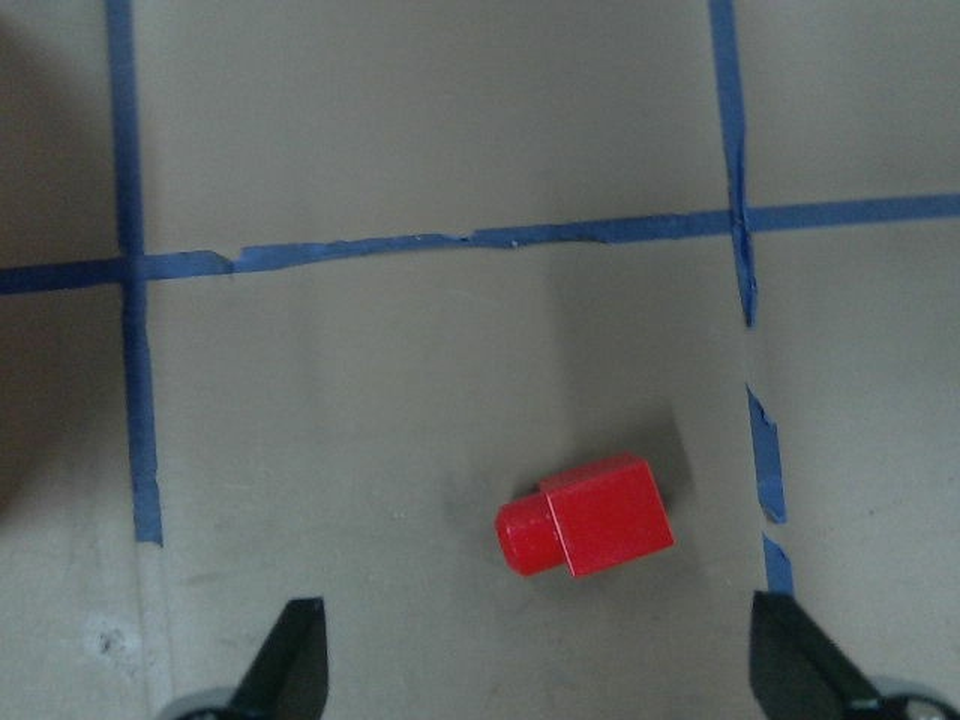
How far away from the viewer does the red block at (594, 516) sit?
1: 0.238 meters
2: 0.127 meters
1

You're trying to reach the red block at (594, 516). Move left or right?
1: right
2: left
1

